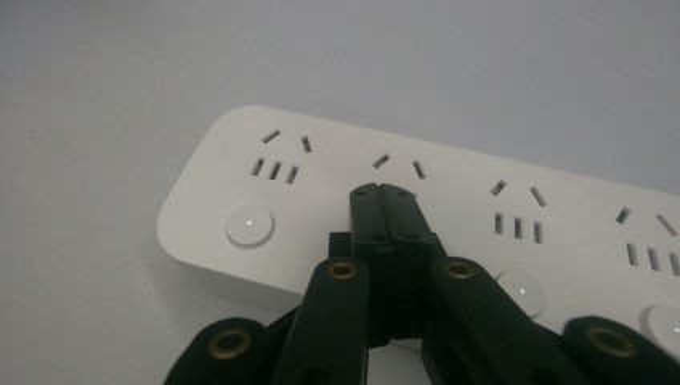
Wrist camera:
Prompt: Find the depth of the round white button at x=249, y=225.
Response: 11.3 cm

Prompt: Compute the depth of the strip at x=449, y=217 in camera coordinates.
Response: 11.9 cm

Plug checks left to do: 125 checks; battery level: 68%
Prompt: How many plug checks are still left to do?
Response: There are 125 plug checks left to do.

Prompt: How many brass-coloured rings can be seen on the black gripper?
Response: four

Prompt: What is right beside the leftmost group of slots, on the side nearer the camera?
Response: a round white button

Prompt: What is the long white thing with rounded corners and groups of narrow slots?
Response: a power strip

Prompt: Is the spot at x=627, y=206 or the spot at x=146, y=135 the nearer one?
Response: the spot at x=627, y=206

